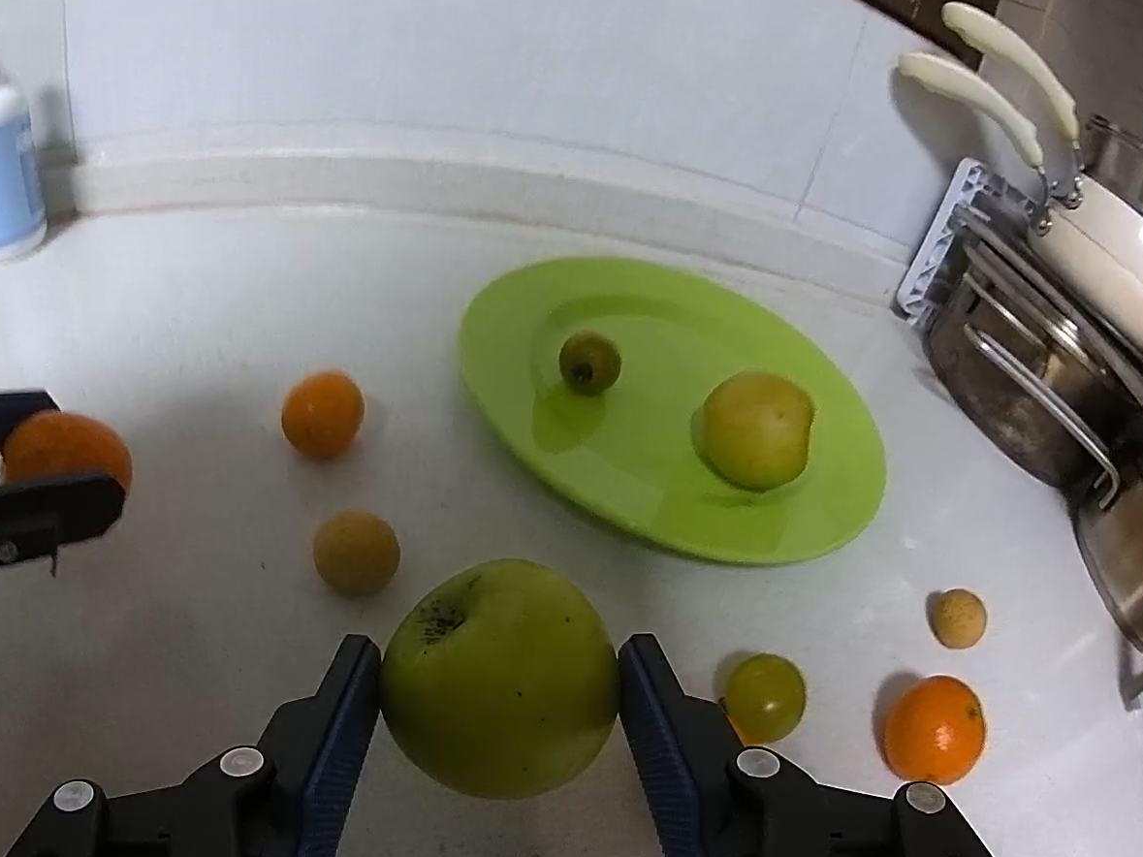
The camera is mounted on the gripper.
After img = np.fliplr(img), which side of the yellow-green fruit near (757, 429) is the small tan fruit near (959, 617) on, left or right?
left
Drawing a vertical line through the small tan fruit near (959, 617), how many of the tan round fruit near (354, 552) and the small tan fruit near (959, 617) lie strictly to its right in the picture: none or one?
none
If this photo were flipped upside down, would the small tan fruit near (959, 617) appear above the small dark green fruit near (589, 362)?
yes
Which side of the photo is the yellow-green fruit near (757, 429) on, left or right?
right
